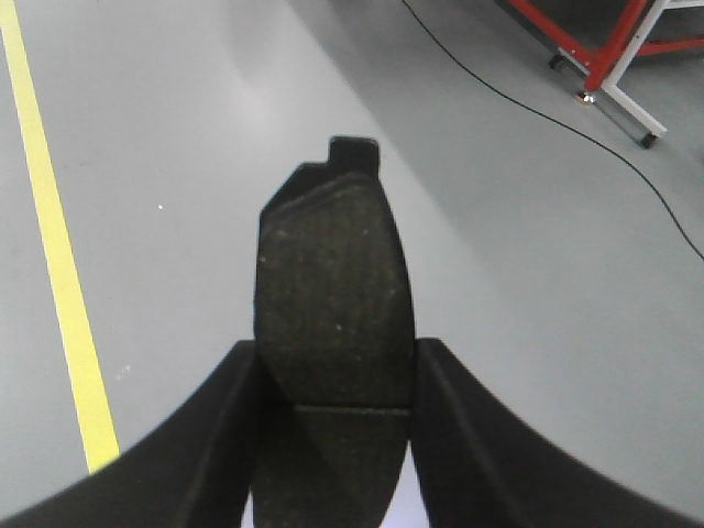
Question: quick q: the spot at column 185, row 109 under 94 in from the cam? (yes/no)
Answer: yes

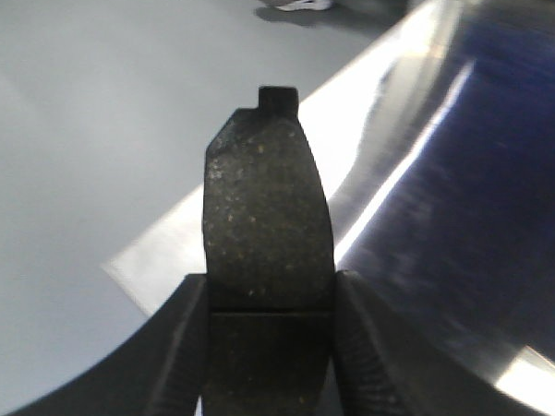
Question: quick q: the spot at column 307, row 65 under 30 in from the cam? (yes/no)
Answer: no

